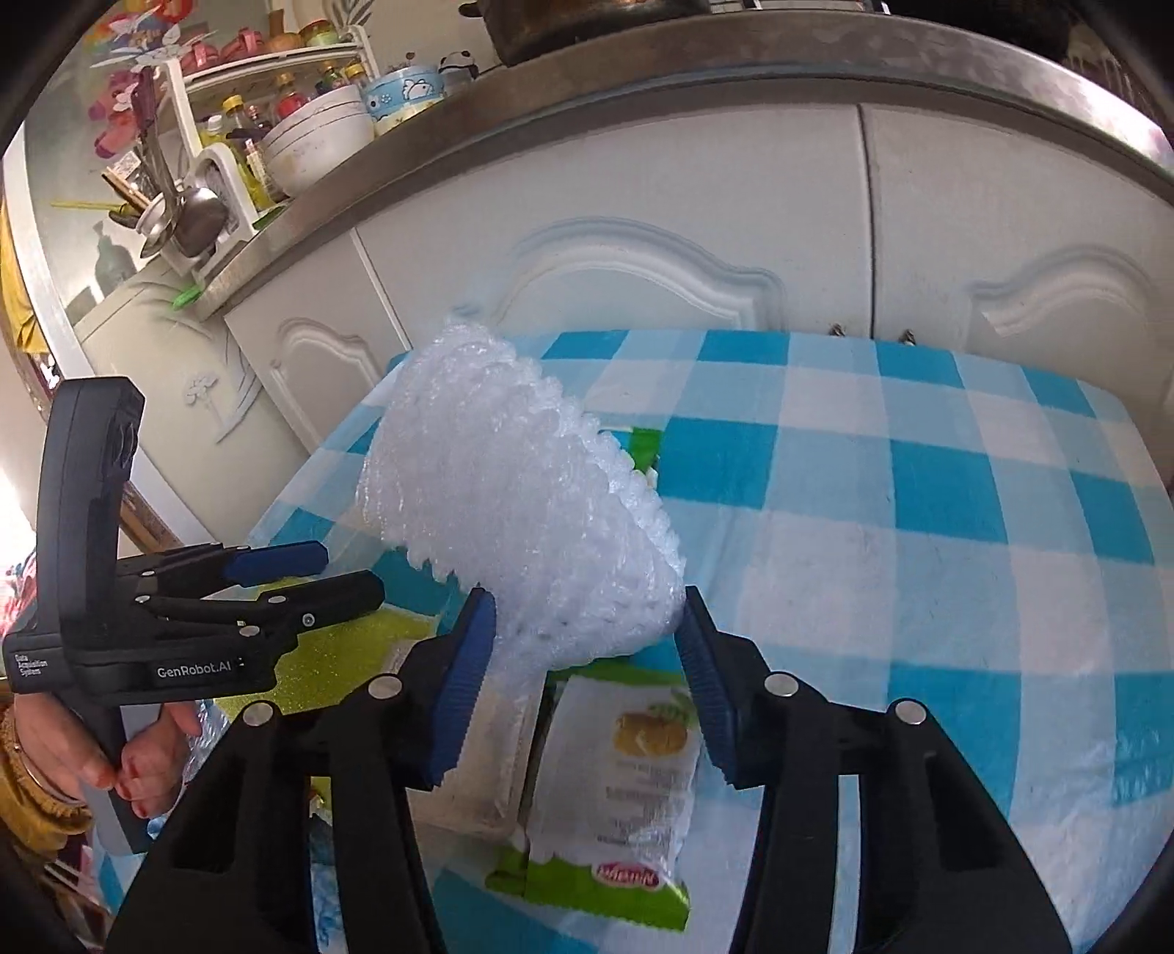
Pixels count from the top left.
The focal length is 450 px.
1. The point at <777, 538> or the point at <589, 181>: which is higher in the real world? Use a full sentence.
The one that's higher is the point at <589, 181>.
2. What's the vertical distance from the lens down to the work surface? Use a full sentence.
The camera is 14.2 centimetres above the work surface.
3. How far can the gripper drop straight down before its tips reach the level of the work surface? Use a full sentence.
The fingertips are 2.9 centimetres off the work surface.
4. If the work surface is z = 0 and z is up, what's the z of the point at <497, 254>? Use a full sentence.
Relative to the work surface, the height of the point at <497, 254> is 7.2 centimetres.
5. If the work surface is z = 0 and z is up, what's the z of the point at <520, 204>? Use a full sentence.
Measured up from the work surface, the point at <520, 204> is at 10.8 centimetres.
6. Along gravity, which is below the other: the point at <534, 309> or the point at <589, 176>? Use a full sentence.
Of the point at <534, 309> and the point at <589, 176>, the point at <534, 309> is lower.
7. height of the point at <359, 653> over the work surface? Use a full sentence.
The point at <359, 653> is 0.0 centimetres above the work surface.
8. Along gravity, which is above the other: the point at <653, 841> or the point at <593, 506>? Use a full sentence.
The one that's higher is the point at <593, 506>.
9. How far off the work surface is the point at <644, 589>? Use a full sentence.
Relative to the work surface, the height of the point at <644, 589> is 4.6 centimetres.
